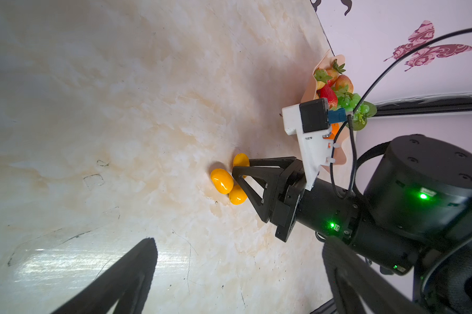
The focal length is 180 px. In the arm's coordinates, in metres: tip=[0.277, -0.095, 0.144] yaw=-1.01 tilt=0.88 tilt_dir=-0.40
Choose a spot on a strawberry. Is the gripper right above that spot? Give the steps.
Strawberry: pixel (324, 91)
Spot straight below the gripper: (150, 198)
Error right in the image ≈ 0.337 m
Error up in the image ≈ 0.162 m
Image right, in the arm's axes = (cos(yaw), sin(yaw)) = (cos(-1.01), sin(-1.01)) = (0.532, -0.847)
Image up, in the arm's axes = (-sin(yaw), cos(yaw)) = (0.847, 0.532)
Move = error right × image right + error up × image up = 0.337 × (0.532, -0.847) + 0.162 × (0.847, 0.532) = (0.316, -0.199) m
Target = tip + move = (0.277, -0.095) + (0.316, -0.199) = (0.593, -0.294) m
Distance to move = √(0.316² + (-0.199)²) = 0.373 m
Lined up (within 0.02 m)? 0.373 ≥ 0.02, so no
